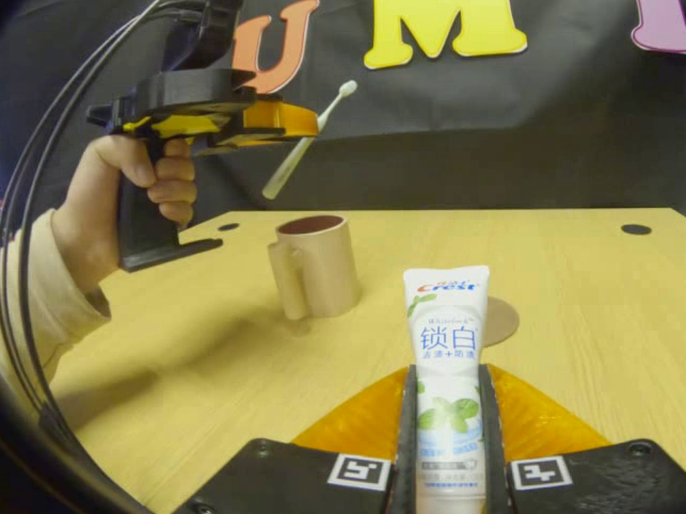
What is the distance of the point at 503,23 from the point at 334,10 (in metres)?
0.412

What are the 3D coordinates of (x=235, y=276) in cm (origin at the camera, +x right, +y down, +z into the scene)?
(-17.0, 3.7, 51.2)

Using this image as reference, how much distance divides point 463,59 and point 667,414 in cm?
69.1

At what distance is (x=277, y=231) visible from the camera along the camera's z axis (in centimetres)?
34.4

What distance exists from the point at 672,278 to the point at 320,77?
2.597ft

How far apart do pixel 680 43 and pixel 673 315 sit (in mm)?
560

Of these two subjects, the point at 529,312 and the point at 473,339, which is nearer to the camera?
the point at 473,339

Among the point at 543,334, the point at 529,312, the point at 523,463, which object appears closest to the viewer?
the point at 523,463

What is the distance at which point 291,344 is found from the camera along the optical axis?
1.077 ft

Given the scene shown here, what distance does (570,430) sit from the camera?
0.251ft

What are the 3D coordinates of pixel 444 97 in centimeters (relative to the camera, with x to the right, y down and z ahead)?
(17.7, -34.7, 57.0)

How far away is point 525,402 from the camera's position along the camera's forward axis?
10.0 centimetres

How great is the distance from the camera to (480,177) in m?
0.611

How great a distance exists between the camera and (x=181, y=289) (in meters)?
0.493

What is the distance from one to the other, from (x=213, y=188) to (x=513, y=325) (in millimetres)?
933

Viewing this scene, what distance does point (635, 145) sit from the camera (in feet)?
1.375

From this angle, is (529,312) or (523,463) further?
(529,312)

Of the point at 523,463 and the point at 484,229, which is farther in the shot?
the point at 484,229

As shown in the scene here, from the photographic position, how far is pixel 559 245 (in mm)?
419

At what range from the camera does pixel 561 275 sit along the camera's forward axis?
1.125ft

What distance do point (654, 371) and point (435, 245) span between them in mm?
372

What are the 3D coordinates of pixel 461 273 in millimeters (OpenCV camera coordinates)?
(59, 10, 166)

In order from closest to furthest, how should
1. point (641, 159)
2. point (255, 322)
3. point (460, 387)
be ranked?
point (460, 387), point (255, 322), point (641, 159)
